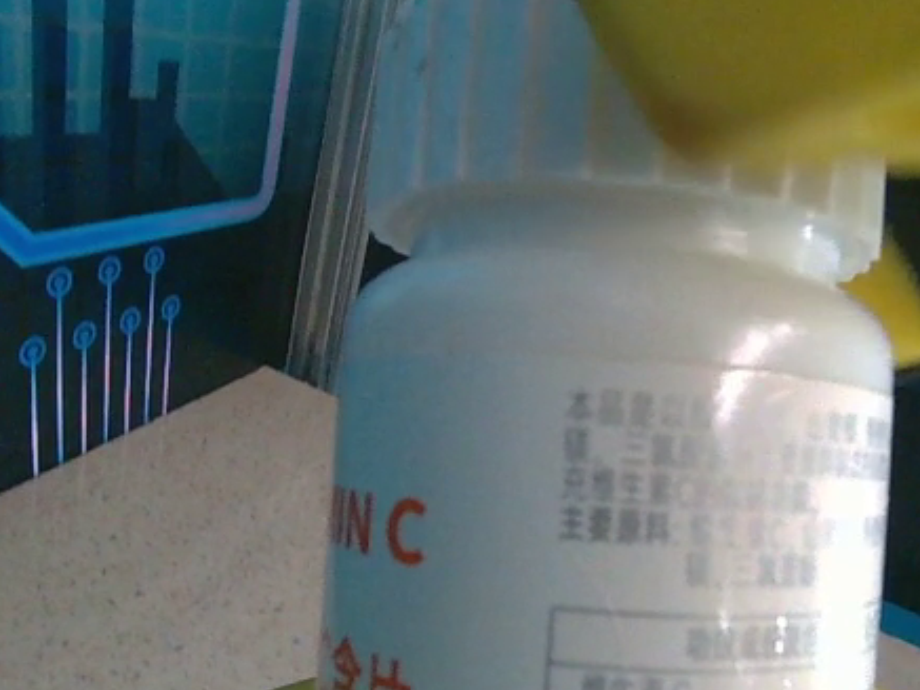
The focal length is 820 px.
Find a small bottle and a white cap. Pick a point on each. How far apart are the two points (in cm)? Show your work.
Small bottle: at (601, 606), depth ≈ 5.1 cm
White cap: at (500, 95), depth ≈ 5.6 cm
Offset across the image ≈ 3.4 cm
Depth offset = 5.6 − 5.1 = 0.5 cm
Straight-line distance = √(offset across the image² + depth offset²) = √(3.4² + 0.5²) = 3.4 cm
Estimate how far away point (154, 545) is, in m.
0.483
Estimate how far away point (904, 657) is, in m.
0.600
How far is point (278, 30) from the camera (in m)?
0.559
